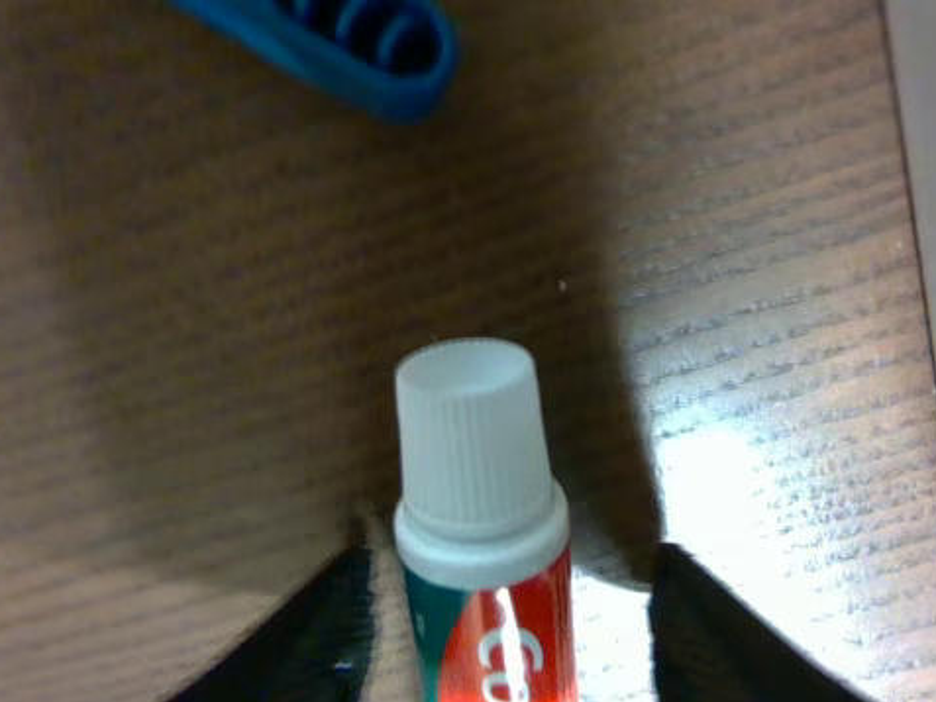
(1) To aim at the blue disposable razor, where should the TCP go, across and up or down?
Solution: Go 0.013 m left and 0.072 m up.
(2) What distance is the blue disposable razor from the camera at?
Solution: About 0.068 m.
